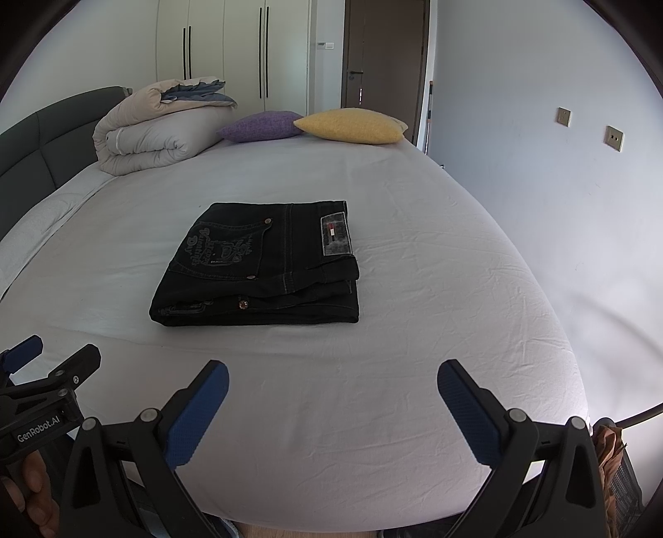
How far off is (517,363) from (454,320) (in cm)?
9.2

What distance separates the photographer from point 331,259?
28.9 cm

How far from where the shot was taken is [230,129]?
1.027 metres

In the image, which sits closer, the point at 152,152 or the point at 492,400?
the point at 492,400

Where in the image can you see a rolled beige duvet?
(153, 132)

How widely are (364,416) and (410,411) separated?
0.129ft

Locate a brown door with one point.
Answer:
(385, 54)

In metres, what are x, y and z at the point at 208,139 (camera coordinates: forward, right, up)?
(1.065, -0.660, 0.730)

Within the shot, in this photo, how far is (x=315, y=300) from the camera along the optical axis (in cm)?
25.3

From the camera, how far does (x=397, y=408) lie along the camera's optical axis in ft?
0.597

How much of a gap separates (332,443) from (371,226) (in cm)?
33.6

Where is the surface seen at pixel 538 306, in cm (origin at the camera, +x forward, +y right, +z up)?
(25.7, 28.8, -4.2)

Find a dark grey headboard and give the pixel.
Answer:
(37, 140)

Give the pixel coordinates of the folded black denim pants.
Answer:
[265,265]

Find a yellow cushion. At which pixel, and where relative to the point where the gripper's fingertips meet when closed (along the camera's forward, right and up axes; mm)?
(352, 126), offset (745, 83, 645)

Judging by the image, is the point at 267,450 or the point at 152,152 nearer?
the point at 267,450

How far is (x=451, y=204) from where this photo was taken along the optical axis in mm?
486

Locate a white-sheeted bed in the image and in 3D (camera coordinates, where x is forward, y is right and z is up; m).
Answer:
(414, 289), at (0.291, 0.100, -0.017)

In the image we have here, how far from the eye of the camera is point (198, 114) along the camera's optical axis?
96.8cm

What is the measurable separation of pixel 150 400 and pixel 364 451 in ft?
0.673

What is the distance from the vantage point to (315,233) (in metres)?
0.331

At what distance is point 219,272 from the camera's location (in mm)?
276
